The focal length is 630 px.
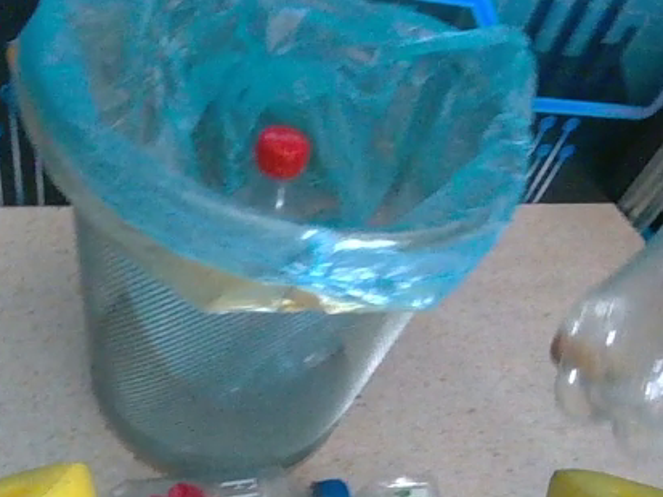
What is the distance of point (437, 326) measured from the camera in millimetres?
637

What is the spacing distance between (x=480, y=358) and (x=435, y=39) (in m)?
0.343

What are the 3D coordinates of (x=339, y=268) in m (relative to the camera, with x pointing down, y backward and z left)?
(0.009, -0.262, -0.003)

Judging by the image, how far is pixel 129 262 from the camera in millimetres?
302

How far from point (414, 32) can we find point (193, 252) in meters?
0.229

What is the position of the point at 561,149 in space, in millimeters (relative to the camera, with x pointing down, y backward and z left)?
(-122, -792, -285)

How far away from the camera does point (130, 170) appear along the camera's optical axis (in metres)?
0.250

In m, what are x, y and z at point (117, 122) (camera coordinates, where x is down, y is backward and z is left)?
(-0.071, -0.349, 0.120)

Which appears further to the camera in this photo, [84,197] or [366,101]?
[366,101]

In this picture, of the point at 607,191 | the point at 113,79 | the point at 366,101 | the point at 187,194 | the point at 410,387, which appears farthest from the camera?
the point at 607,191

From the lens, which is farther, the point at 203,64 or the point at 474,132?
the point at 203,64

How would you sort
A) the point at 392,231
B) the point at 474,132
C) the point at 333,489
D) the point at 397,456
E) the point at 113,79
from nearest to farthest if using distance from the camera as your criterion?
the point at 392,231
the point at 113,79
the point at 474,132
the point at 333,489
the point at 397,456

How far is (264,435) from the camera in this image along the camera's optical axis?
0.393 m

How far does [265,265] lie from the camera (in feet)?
0.838

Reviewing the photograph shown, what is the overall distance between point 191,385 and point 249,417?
1.70 inches

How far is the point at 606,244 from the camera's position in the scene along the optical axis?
82.9 centimetres

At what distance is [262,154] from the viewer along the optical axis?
0.362 meters

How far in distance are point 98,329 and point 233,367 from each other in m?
0.105

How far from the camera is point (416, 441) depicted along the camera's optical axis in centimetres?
53.2

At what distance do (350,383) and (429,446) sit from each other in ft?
0.600

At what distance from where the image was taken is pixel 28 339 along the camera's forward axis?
49.8cm

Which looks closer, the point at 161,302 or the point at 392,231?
the point at 392,231

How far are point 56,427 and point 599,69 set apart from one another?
2.164 feet
